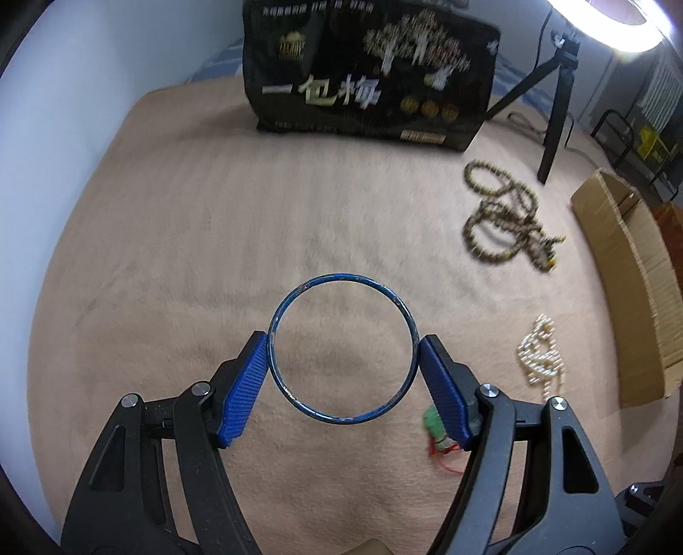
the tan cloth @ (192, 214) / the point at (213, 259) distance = 5.3 centimetres
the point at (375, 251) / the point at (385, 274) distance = 1.9 centimetres
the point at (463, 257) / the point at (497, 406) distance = 13.8 centimetres
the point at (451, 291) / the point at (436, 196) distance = 8.9 centimetres
